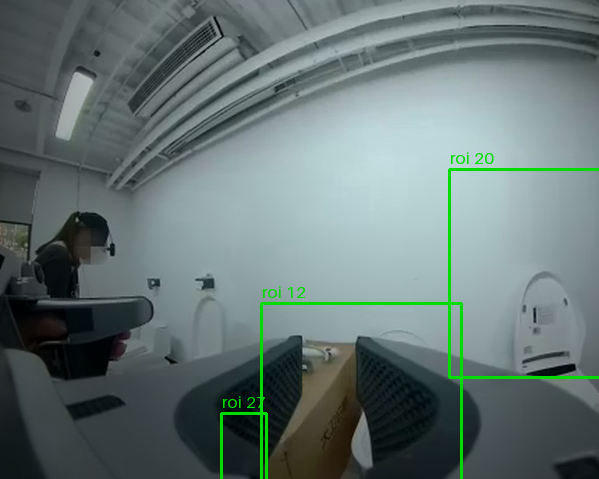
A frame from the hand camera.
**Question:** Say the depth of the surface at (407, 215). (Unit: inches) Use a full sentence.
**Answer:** The surface at (407, 215) appears at a camera distance of 46.1 inches.

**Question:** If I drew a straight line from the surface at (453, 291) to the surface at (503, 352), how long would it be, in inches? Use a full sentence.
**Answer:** The actual distance between the surface at (453, 291) and the surface at (503, 352) is close to 20.0 inches.

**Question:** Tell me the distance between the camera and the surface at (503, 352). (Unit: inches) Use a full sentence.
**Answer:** The z-distance from the camera to the surface at (503, 352) is 31.2 inches.

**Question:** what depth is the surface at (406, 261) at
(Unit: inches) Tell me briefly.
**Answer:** The depth of the surface at (406, 261) is 45.5 inches.

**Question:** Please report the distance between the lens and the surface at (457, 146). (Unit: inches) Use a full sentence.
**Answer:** The image puts the surface at (457, 146) at a depth of 40.4 inches.

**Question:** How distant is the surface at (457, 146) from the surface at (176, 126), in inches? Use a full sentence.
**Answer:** Measured in 3D, the distance from the surface at (176, 126) to the surface at (457, 146) is 102.9 inches.

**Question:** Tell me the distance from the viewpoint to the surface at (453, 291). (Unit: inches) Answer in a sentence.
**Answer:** The camera's distance to the surface at (453, 291) comes out to 39.2 inches.

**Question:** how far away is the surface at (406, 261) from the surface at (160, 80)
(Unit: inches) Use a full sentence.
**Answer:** The real-world distance between the surface at (160, 80) and the surface at (406, 261) is approximately 95.0 inches.

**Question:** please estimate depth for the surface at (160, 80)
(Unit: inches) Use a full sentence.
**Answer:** Seen from the camera, the surface at (160, 80) lies at a depth of 56.1 inches.

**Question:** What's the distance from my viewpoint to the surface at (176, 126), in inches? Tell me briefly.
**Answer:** The depth of the surface at (176, 126) is 79.2 inches.

